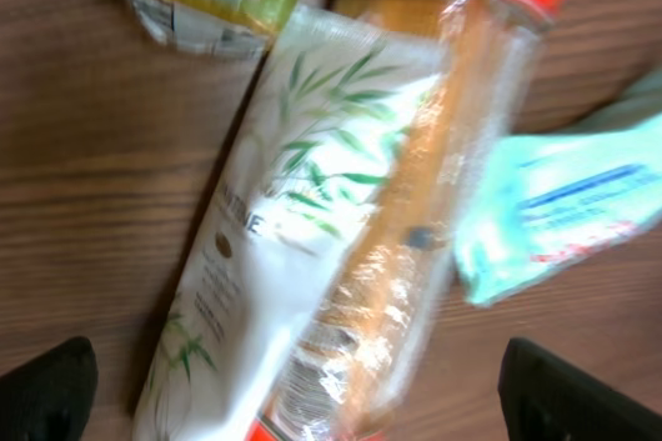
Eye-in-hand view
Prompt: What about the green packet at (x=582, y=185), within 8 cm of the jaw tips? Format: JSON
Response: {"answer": false}

